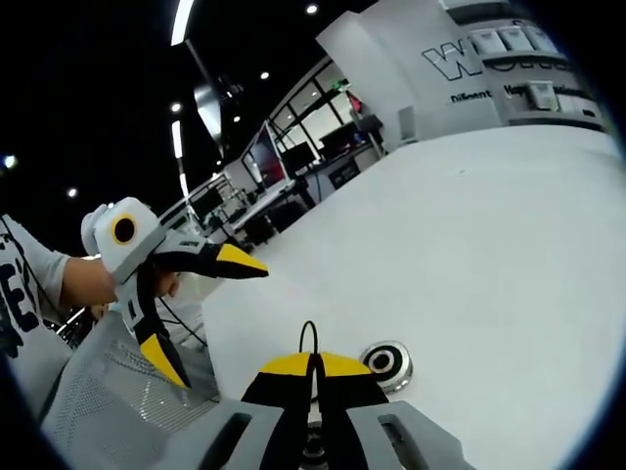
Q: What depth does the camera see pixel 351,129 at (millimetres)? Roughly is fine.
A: 2600
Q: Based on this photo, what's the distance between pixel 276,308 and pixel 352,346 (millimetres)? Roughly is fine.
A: 154
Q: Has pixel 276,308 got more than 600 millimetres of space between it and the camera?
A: No
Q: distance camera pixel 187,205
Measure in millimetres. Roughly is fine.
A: 4136
